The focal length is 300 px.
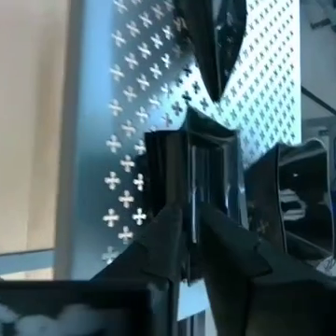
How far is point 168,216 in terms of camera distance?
90 mm

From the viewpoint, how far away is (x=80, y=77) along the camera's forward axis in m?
0.123

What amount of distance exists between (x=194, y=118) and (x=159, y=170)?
3.0cm

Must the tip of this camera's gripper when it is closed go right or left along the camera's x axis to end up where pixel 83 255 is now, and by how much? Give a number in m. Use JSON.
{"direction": "left", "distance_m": 0.043}

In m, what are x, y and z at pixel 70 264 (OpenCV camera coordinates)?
(-0.038, 0.037, 0.116)

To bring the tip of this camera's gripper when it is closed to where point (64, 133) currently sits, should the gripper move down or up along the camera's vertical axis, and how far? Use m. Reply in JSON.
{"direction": "up", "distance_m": 0.033}

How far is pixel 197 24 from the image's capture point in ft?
0.482

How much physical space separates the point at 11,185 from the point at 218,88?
188 mm

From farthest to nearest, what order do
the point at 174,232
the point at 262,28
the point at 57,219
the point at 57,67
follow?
the point at 57,67, the point at 262,28, the point at 57,219, the point at 174,232

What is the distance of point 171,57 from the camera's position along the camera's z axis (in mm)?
161

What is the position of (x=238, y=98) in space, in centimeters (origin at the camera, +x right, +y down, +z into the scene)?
(4.9, -4.8, 20.9)

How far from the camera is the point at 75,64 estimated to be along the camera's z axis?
124 mm

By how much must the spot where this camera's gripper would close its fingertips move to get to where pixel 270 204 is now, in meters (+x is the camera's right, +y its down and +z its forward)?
(0.055, 0.005, 0.082)

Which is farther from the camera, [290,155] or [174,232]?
[290,155]

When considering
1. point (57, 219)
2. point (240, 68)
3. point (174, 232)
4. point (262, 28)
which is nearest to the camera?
point (174, 232)

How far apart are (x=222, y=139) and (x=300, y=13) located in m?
3.319

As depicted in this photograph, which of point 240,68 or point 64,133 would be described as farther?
point 240,68

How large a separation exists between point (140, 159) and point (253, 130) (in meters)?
0.113

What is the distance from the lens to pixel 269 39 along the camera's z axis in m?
0.247

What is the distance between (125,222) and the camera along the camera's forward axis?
136 mm

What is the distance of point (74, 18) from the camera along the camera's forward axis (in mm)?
127

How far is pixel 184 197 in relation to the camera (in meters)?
0.128

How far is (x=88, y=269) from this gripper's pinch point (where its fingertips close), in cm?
4.9

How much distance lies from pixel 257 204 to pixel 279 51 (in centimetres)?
14.4

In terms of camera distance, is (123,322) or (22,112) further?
(22,112)

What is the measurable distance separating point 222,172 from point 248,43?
0.416 feet

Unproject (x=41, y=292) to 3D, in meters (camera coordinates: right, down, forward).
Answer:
(-0.014, 0.014, 0.033)
